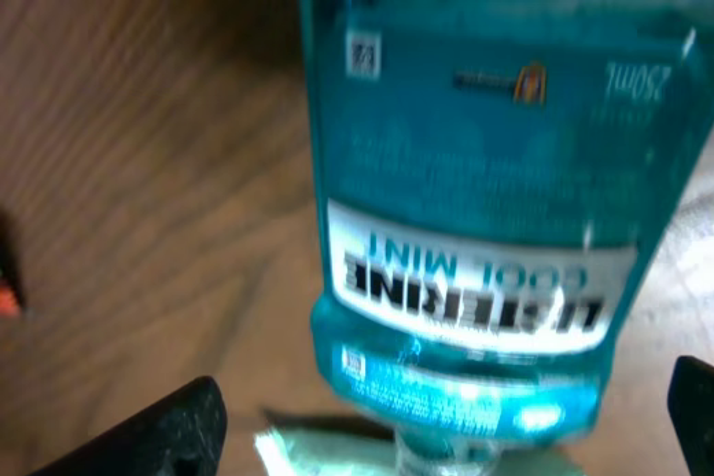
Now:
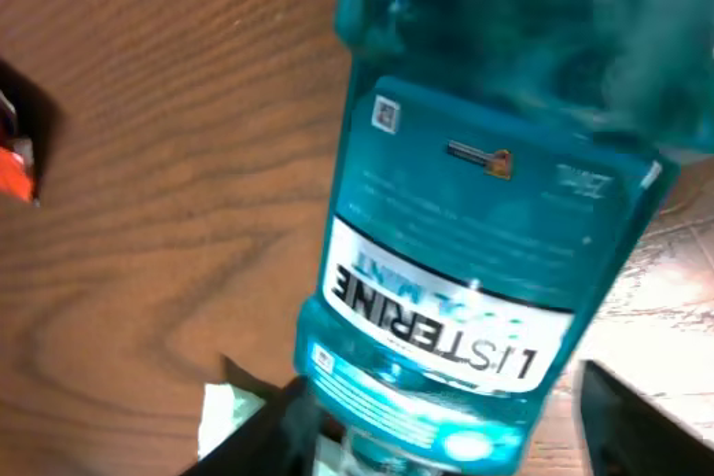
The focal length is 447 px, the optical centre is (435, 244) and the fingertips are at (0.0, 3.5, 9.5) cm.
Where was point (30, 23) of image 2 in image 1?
out of view
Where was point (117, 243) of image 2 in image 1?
[120, 324]
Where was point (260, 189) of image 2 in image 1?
[229, 222]
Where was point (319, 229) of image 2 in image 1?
[307, 235]
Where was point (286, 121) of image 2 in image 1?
[223, 143]
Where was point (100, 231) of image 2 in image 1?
[99, 318]
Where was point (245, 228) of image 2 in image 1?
[231, 266]
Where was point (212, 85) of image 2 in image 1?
[133, 133]
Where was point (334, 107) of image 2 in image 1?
[269, 105]
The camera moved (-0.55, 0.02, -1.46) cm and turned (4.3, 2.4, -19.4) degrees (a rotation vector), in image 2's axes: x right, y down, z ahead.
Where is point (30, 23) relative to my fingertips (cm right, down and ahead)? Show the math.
Same point in image 1: out of view, so can't triangulate
Depth: about 14.8 cm
Right of the camera = (x - centre x) * depth / focal length = (30 - 435) * 14.8 / 447 = -13.4 cm
Down from the camera = (y - centre y) * depth / focal length = (23 - 244) * 14.8 / 447 = -7.3 cm
Offset = (right, down, depth) - fingertips = (-13.4, -7.3, 14.8) - (0.0, 3.5, 9.5) = (-13.4, -10.8, 5.3) cm
Would closing now pinch that exact spot? no
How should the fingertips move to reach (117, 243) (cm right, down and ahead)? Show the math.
Same point in image 1: (120, 324)
Lens distortion: small
Corrected for the turn = (120, 324) rotated by (-4.3, -2.4, 19.4) degrees = (74, 244)
Disparity in x = 74 - 117 = -43 px
Pixels from centre = 74 - 435 = -361 px
Depth = (focal length * move right - pixels from centre * move ahead) / disparity = (447 * (-0.55) - (-361) * (-1.46)) / (-43) = (-245.85 - 527.06) / (-43) = -772.91 / (-43) = 18.0 cm
Right of the camera: about -13.0 cm
Down from the camera: about -0.1 cm
Offset = (right, down, depth) - fingertips = (-13.0, -0.1, 18.0) - (0.0, 3.5, 9.5) = (-13.0, -3.6, 8.5) cm
Would closing now pinch that exact spot? no
